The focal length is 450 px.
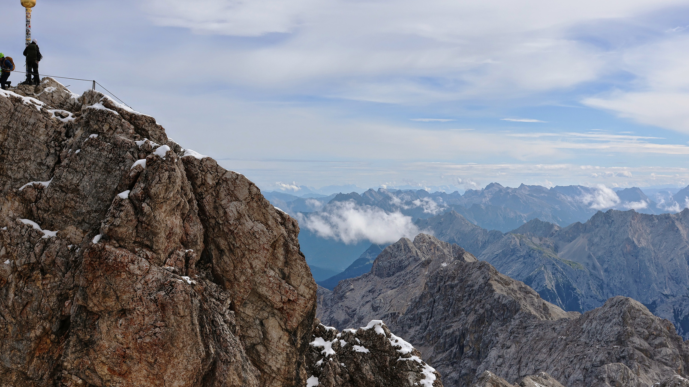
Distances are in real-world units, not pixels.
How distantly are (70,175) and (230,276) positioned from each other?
11989mm

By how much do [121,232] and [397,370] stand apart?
85.4 feet

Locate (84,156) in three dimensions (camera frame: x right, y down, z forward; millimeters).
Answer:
(-16365, -2301, 27639)

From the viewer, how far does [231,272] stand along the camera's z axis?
1215 inches

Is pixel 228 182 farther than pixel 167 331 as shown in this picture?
Yes

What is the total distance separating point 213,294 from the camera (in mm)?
29482

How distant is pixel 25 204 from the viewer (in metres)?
27.2

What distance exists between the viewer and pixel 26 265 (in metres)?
26.2

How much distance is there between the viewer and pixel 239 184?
31.4 meters

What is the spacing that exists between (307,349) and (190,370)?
12.9 m

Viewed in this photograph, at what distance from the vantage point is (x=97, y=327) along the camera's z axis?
25045 mm

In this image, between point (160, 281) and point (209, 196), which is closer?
point (160, 281)

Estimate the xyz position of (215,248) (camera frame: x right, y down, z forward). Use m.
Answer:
(-8.89, 3.80, 30.69)

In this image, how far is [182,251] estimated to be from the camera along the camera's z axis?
2786 cm

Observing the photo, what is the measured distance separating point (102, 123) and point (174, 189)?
6.81 metres

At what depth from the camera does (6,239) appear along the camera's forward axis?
26.5 meters

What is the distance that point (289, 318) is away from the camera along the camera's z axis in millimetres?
32556

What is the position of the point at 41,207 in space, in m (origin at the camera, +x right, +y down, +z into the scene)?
(-18.70, 0.86, 27.11)

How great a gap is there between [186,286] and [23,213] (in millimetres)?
11360

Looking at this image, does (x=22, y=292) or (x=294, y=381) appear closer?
(x=22, y=292)

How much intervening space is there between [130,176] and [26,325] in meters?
10.5
